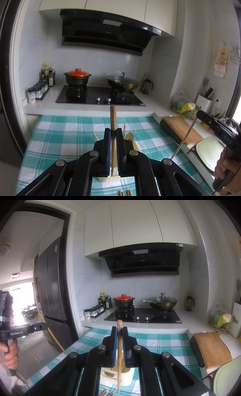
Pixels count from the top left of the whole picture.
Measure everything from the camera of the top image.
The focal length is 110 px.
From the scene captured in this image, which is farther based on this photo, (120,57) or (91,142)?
(120,57)

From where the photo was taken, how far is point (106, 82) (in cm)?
128.4

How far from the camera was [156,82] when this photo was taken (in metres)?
1.230

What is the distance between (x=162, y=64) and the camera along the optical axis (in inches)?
45.12

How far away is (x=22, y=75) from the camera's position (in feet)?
1.679

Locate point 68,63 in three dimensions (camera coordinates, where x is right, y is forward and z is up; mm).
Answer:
(-557, 1062, 386)

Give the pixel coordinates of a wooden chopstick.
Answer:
[113, 120]

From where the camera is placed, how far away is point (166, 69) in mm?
1071

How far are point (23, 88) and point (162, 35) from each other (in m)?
1.404

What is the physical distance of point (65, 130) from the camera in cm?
55.8

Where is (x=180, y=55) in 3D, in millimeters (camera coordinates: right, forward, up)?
(575, 886, 409)

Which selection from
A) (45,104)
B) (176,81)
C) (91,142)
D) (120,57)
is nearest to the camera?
(91,142)

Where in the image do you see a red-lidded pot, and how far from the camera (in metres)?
[77,78], 0.835 metres

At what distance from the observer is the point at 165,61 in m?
1.082

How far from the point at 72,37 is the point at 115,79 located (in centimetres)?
60.0

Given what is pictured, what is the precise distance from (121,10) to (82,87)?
2.455 ft

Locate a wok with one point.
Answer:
[122,83]

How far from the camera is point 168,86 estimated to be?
3.419ft

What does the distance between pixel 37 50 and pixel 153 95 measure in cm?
131.7

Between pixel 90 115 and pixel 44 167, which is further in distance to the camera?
pixel 90 115

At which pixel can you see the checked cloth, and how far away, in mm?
(56, 138), 484 mm
